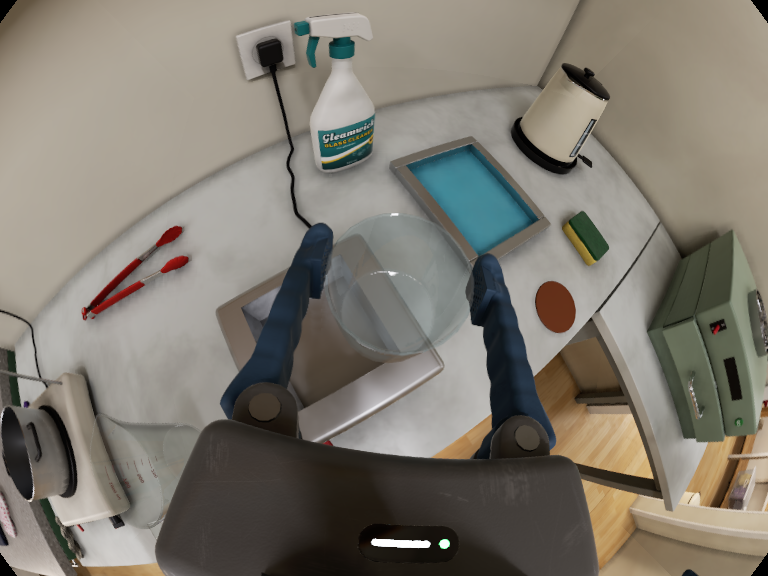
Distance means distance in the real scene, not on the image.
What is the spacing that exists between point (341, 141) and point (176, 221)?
1.073 ft

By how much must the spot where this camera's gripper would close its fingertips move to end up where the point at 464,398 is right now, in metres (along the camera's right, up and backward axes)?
(0.097, -0.166, -0.174)

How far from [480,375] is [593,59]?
923 mm

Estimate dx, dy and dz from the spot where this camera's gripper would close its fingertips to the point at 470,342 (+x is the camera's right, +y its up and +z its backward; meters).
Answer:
(0.109, -0.093, -0.201)

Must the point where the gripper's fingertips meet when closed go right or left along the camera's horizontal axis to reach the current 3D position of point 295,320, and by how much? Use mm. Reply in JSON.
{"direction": "left", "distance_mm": 47}

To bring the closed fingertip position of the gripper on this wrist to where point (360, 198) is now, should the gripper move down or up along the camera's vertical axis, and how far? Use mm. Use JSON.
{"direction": "up", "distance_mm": 129}

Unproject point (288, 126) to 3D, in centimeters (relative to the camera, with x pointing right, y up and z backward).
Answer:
(-18.4, 31.2, -45.9)

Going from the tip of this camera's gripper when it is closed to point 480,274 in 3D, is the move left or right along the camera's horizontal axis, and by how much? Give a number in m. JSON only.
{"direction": "right", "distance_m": 0.045}

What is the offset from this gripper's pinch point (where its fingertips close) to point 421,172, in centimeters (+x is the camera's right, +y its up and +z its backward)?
(5.5, 18.9, -29.5)

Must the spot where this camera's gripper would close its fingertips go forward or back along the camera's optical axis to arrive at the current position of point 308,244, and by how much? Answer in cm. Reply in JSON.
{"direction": "back", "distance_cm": 2.4}

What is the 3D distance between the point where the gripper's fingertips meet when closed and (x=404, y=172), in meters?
0.321

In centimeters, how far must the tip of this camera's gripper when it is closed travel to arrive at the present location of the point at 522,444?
12.9

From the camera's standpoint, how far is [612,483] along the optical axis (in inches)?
20.03

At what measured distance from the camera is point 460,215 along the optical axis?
445 mm

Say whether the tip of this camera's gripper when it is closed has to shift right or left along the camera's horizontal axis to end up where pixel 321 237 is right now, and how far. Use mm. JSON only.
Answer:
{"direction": "left", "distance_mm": 47}

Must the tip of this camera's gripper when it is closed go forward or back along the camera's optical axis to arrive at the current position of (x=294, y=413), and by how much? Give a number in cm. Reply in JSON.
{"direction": "back", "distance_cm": 10.9}

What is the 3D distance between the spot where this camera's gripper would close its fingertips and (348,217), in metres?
0.276

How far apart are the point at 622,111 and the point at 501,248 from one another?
678 millimetres

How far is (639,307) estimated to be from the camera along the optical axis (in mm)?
426

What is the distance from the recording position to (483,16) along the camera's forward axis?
0.379 m
